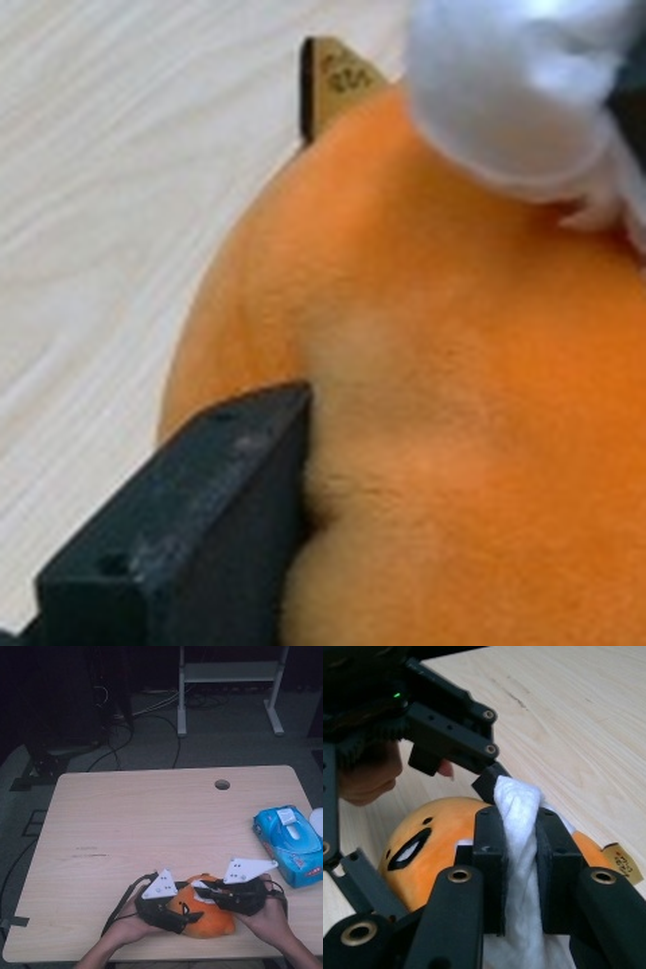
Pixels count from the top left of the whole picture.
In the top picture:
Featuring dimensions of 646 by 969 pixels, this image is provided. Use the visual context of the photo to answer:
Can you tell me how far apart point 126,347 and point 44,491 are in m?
0.04

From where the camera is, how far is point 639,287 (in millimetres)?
82

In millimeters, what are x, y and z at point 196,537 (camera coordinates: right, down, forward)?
(-8, 14, 67)

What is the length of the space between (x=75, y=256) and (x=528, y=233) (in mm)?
172

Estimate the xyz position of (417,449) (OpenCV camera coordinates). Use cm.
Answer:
(0.7, 0.9, 7.3)

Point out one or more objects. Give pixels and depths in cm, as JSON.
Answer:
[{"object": "orange plush toy", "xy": [639, 610], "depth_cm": 6.2}]

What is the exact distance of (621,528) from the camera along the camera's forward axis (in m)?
0.07

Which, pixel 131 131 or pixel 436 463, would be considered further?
pixel 131 131

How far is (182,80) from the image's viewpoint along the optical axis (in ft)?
0.94

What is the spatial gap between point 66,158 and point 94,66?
1.59 inches

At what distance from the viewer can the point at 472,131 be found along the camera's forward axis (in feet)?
0.24

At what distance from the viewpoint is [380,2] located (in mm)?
308

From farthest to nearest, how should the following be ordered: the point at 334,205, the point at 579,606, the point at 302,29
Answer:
the point at 302,29 > the point at 334,205 > the point at 579,606

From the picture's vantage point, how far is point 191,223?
0.798 feet

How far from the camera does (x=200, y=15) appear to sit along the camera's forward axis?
0.31 metres

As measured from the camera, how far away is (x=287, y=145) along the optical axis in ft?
0.86

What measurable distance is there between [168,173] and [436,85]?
0.19 metres

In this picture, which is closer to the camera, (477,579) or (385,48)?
(477,579)
